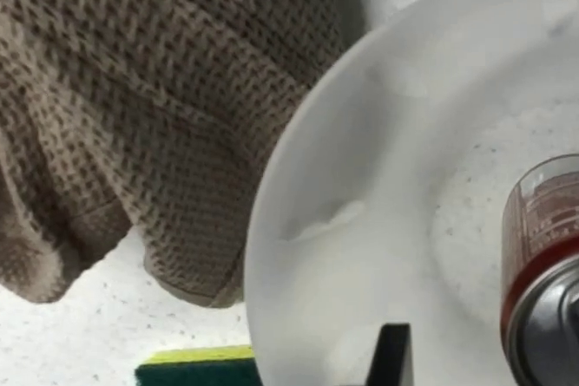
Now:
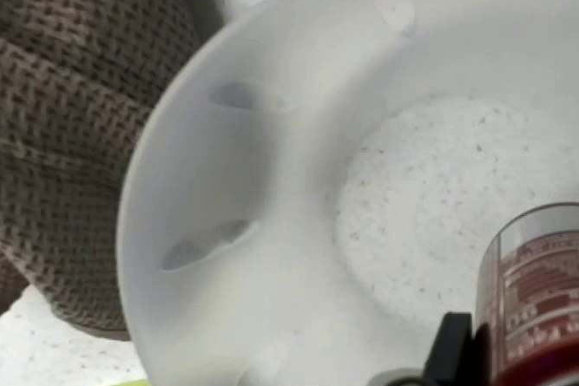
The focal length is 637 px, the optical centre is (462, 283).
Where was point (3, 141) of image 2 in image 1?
[148, 87]
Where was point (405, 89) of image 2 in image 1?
[532, 92]
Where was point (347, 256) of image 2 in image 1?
[440, 251]
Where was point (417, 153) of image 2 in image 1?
[530, 157]
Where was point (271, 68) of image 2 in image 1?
[421, 51]
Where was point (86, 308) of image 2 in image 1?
[181, 268]
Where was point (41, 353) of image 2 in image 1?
[109, 307]
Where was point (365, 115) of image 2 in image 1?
[487, 112]
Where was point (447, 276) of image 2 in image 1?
hidden
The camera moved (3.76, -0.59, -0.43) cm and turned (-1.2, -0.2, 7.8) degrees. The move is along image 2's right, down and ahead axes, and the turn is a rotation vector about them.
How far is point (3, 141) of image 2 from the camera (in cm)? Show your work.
Same point in image 1: (148, 87)
Lens distortion: small
With the camera's turn undone = (148, 87) rotated by (1.2, 0.2, -7.8) degrees = (124, 117)
Shift in x = 124 - 3 = 121 px
Pixels from centre = 124 - 462 = -338 px
Depth = (focal length × move right - pixels from centre × move ahead) / shift = (637 × 3.76 - (-338) × (-0.43)) / 121 = (2395.12 - 145.34) / 121 = 2249.78 / 121 = 18.6 cm
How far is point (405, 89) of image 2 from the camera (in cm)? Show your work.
Same point in image 1: (532, 92)
Lens distortion: small
With the camera's turn undone = (532, 92) rotated by (1.2, 0.2, -7.8) degrees = (507, 69)
Shift in x = 507 - 405 = 102 px
Pixels from centre = 507 - 462 = 45 px
Depth = (focal length × move right - pixels from centre × move ahead) / shift = (637 × 3.76 - 45 × (-0.43)) / 102 = (2395.12 - (-19.35)) / 102 = 2414.47 / 102 = 23.7 cm
